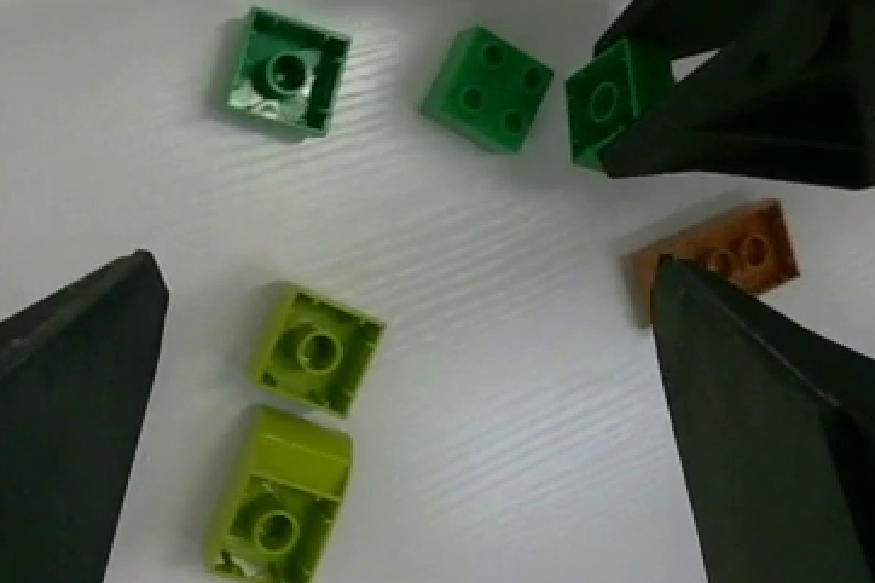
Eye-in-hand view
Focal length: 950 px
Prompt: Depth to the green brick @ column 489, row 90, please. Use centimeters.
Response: roughly 30.9 centimeters

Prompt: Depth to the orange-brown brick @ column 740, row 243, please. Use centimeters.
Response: roughly 35.4 centimeters

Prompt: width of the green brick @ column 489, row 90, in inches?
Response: roughly 1.4 inches

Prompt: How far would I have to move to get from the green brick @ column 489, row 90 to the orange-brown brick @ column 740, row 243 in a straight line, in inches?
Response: roughly 4.7 inches

